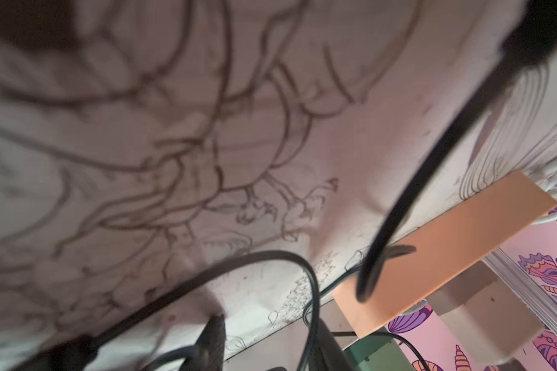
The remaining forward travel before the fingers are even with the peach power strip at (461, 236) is 2.6 inches.
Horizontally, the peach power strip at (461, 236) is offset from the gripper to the right.
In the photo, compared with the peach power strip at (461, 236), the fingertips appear lower.
